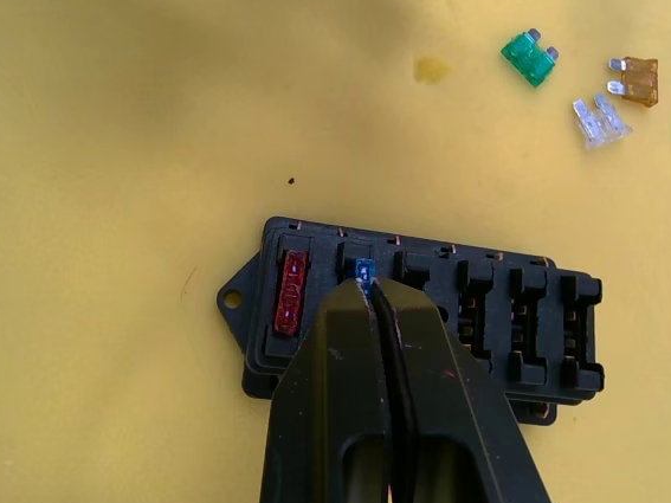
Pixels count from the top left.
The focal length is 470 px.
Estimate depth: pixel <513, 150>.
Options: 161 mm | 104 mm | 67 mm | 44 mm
161 mm
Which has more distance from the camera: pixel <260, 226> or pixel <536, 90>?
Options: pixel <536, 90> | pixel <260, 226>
pixel <536, 90>
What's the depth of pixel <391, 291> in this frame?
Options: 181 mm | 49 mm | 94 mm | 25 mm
94 mm
